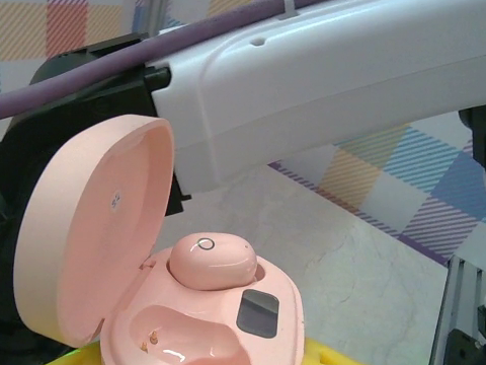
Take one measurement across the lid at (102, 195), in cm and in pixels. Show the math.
Real size ≈ 4.3 cm
Edges: (46, 335), (134, 116)
Apparent size = √((134 - 46)² + (335 - 116)²) = 236 px
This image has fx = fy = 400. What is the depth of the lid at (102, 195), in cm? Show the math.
Depth = focal length × real size / apparent size = 400 × 4.3 / 236 = 7.3 cm
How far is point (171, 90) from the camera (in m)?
0.137
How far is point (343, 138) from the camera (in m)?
0.167
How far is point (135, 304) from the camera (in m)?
0.083
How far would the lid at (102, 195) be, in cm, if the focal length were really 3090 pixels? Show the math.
Depth = focal length × real size / apparent size = 3090 × 4.3 / 236 = 56.3 cm
